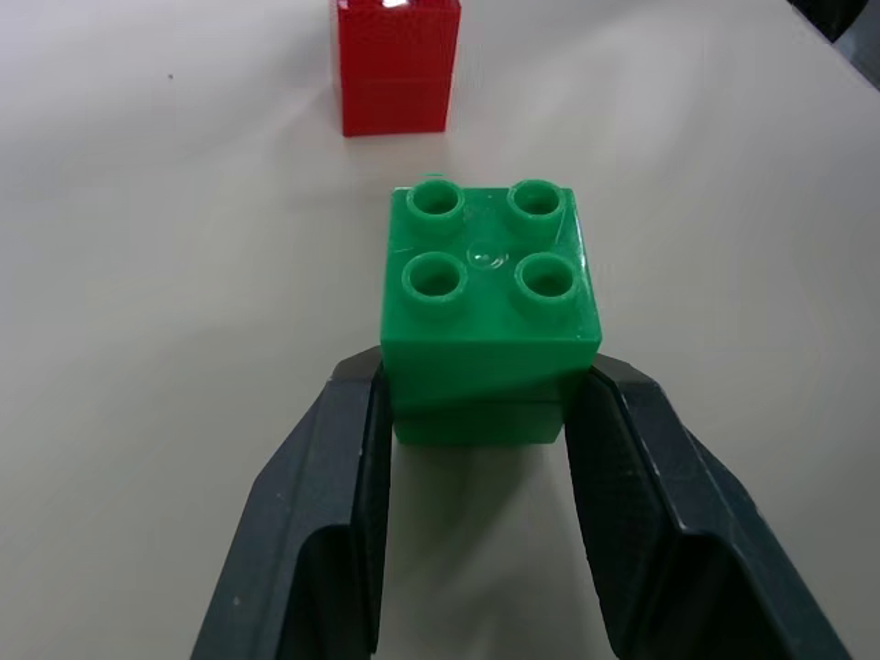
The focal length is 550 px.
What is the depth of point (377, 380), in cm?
8.4
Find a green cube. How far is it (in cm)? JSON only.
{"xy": [490, 316], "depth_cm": 8.0}
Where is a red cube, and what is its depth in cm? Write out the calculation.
Location: (395, 44)
Opposite edges: (334, 68), (453, 68)
Apparent span = 453 - 334 = 119 px
True span ≈ 3.4 cm
Depth = focal length · true span / apparent span = 550 · 3.4 / 119 = 15.7 cm
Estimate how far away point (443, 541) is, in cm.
9.6
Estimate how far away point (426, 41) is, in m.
0.15
